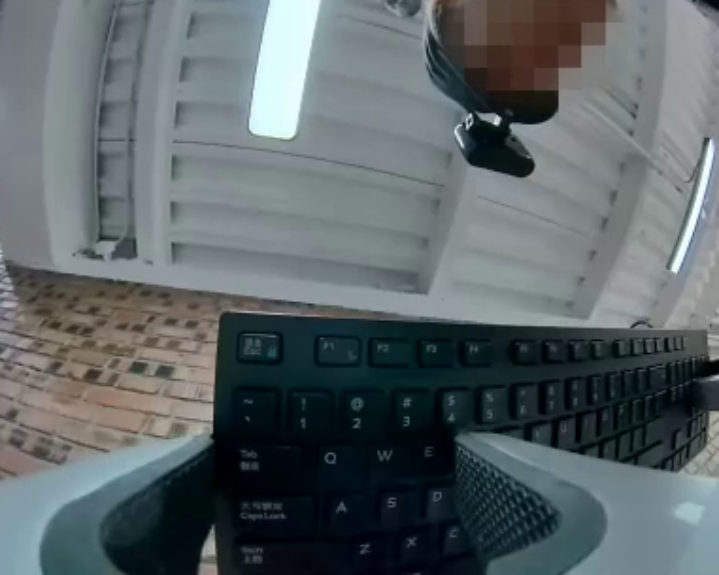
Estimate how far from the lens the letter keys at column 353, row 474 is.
approximately 3.6 in
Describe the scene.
A gripper with two pale jaws and dark textured pads is around one end of a black keyboard. Behind it are a brick wall and a white ceiling with long bright lights. At the top, a person with a pixelated face appears to be wearing a small black device.
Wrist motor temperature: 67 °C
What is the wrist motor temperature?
67 °C
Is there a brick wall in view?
Yes, there is a brick wall on the left.
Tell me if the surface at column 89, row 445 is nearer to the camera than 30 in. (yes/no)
yes
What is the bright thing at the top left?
A ceiling light
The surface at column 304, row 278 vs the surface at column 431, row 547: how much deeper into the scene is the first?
approximately 59.9 in
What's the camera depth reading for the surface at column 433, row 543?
approximately 3.4 in
